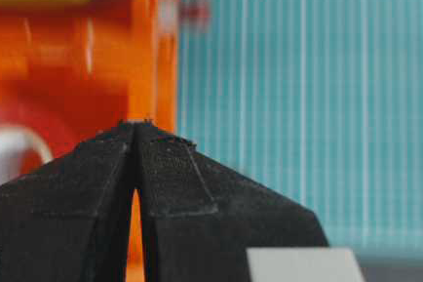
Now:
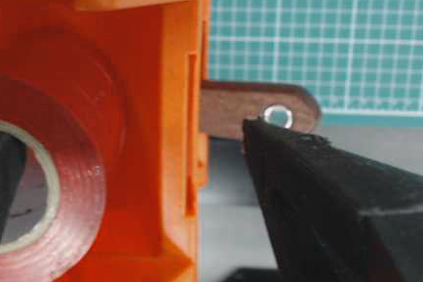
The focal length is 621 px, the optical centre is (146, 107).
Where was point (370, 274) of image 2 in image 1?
on the gripper
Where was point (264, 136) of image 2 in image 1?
on the gripper
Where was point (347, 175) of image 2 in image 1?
on the gripper
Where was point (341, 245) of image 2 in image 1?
on the gripper
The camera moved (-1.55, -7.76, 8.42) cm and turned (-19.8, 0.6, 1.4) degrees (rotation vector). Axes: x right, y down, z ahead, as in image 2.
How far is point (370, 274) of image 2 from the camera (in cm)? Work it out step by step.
Same point in image 1: it moves with the camera, so can't triangulate
Estimated depth ~ 9.3 cm
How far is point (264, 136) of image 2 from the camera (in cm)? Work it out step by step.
Same point in image 1: it moves with the camera, so can't triangulate
Estimated depth ~ 14.5 cm
